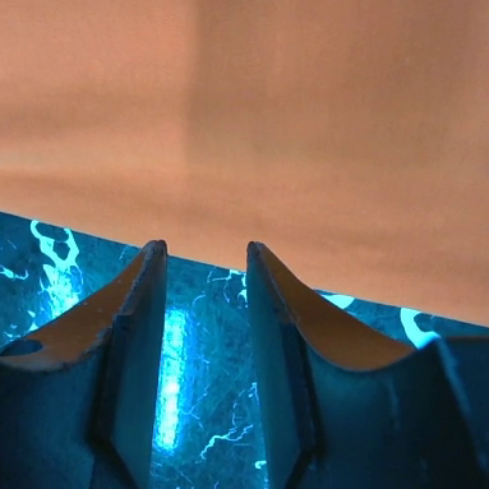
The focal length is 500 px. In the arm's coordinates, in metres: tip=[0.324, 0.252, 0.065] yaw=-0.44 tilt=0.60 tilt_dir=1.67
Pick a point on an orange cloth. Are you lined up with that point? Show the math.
Orange cloth: at (350, 73)
Going straight down, the gripper lands at: (249, 191)
Error right in the picture ~ 0.035 m
Error up in the picture ~ 0.046 m
Picture right, in the arm's axes = (cos(yaw), sin(yaw)) = (cos(-0.44), sin(-0.44)) = (0.905, -0.426)
Picture up, in the arm's axes = (-sin(yaw), cos(yaw)) = (0.426, 0.905)
Move = error right * picture right + error up * picture up = 0.035 * (0.905, -0.426) + 0.046 * (0.426, 0.905) = (0.051, 0.027) m
New position = tip + move = (0.324, 0.252) + (0.051, 0.027) = (0.375, 0.279) m
Length of the move = sqrt(0.051**2 + 0.027**2) = 0.058 m
Lined up (within 0.02 m)? 0.058 >= 0.02, so no
